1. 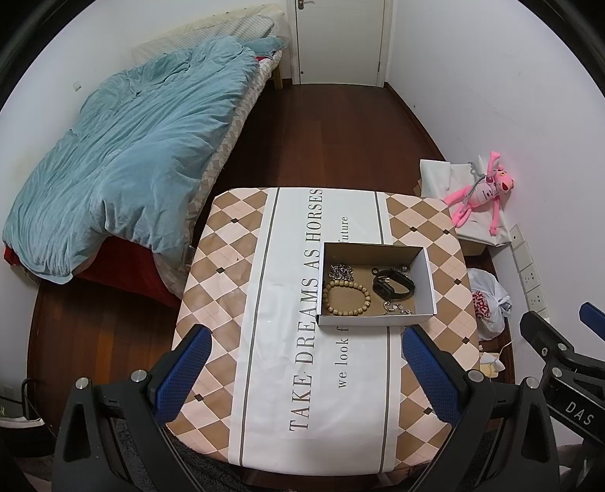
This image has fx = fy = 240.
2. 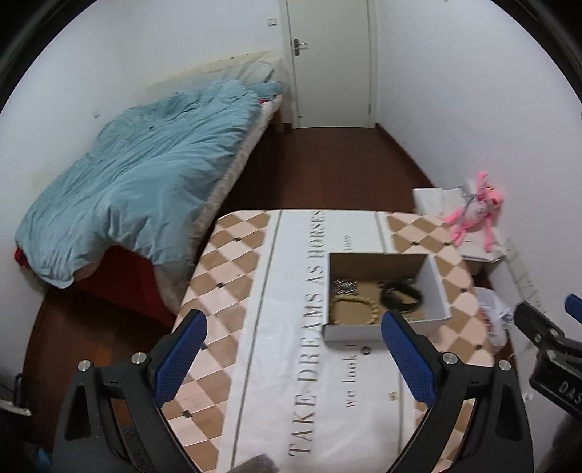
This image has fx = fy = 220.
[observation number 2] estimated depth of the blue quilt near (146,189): 40.3 centimeters
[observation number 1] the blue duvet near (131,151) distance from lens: 41.0 centimeters
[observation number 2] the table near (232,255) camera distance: 44.0 centimeters
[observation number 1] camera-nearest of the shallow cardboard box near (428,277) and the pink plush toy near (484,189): the shallow cardboard box
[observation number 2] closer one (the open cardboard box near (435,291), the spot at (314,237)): the open cardboard box near (435,291)
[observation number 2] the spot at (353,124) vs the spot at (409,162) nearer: the spot at (409,162)
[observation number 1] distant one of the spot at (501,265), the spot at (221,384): the spot at (501,265)
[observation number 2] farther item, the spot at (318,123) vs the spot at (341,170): the spot at (318,123)
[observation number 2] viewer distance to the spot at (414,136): 132.8 centimeters
